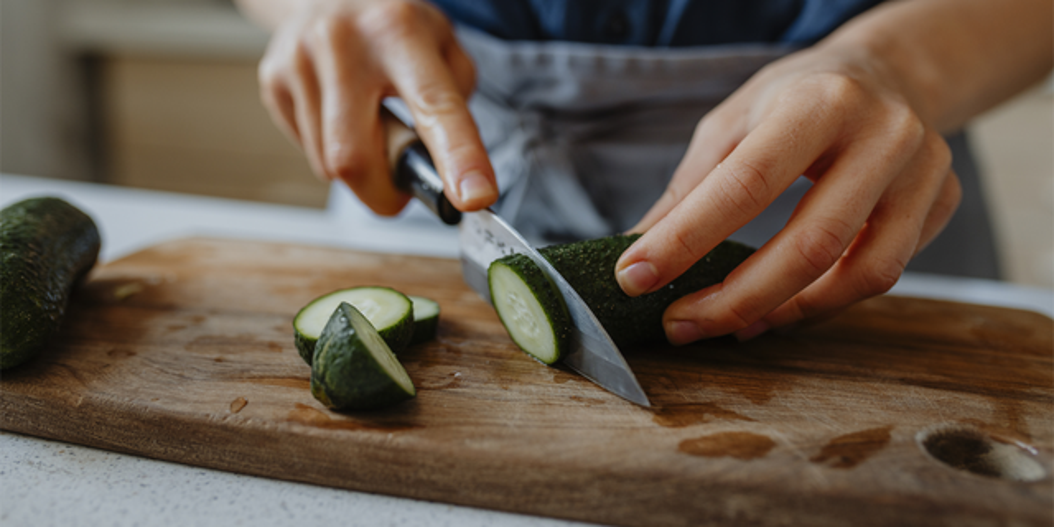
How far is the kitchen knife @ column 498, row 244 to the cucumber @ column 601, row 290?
approx 0.05m
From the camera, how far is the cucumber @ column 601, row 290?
It's about 0.25m away.
